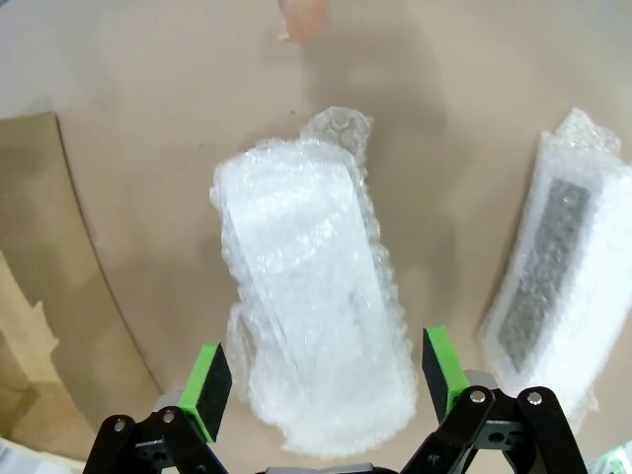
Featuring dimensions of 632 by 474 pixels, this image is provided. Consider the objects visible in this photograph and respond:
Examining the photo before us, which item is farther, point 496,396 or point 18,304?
point 18,304

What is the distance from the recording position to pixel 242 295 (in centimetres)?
14.0

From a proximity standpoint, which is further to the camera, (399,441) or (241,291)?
(399,441)

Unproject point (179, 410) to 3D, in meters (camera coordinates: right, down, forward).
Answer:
(-0.042, 0.051, 0.095)

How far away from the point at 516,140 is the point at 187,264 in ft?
0.731

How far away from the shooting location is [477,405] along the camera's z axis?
3.54 inches

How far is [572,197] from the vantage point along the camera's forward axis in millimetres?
151

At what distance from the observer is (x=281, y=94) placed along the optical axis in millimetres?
187

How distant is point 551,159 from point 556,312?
0.087 meters

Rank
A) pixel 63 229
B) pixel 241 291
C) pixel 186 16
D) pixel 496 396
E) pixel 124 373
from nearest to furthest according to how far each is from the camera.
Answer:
pixel 496 396 < pixel 241 291 < pixel 186 16 < pixel 63 229 < pixel 124 373

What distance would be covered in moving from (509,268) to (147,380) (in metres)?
0.281

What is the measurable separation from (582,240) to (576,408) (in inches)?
4.28

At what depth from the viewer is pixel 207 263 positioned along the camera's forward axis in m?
0.223

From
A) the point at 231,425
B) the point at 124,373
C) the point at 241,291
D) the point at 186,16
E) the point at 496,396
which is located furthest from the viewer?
the point at 231,425

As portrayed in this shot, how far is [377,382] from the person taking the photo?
15.3 centimetres

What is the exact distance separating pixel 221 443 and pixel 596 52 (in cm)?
43.6

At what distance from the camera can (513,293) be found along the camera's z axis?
196 mm

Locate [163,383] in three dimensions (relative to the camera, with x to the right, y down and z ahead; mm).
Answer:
(-129, 117, 264)

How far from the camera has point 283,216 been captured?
0.408ft

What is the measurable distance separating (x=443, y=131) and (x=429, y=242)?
0.221 ft

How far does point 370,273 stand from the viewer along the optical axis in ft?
0.449

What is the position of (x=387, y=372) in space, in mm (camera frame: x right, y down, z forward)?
(31, 59, 153)

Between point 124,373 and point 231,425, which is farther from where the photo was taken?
point 231,425
